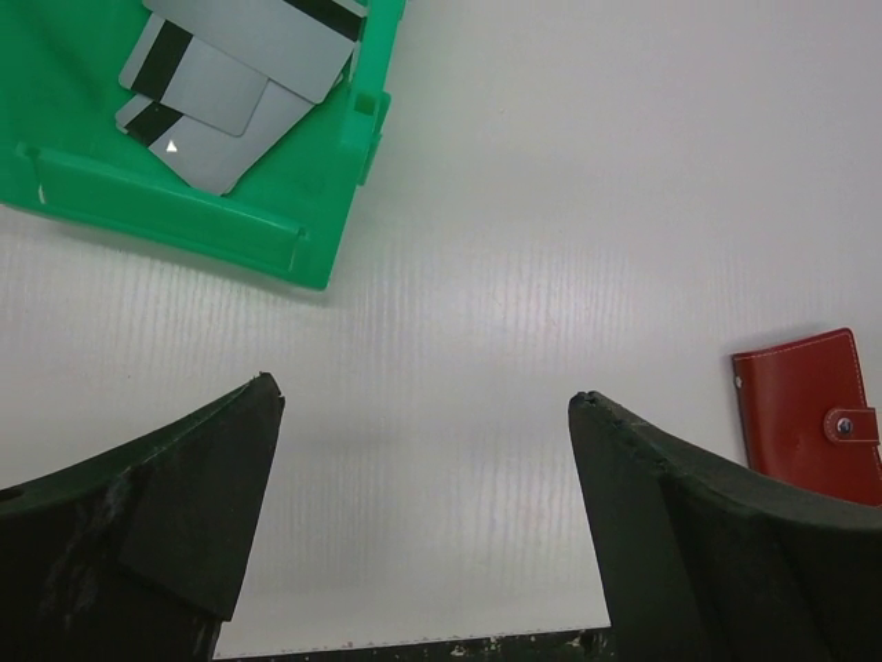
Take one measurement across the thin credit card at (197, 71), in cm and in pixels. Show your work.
True span ≈ 3.3 cm
Edge pixels: (178, 109), (210, 46)
Span in the image = √((210 − 178)² + (109 − 46)²) = 71 px
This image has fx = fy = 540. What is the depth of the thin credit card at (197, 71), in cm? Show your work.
Depth = focal length × true span / span in the image = 540 × 3.3 / 71 = 25.1 cm
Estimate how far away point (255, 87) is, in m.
0.243
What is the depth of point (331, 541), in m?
0.239
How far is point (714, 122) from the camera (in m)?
0.310
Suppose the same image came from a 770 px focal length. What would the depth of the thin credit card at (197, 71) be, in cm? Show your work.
Depth = focal length × true span / span in the image = 770 × 3.3 / 71 = 35.8 cm
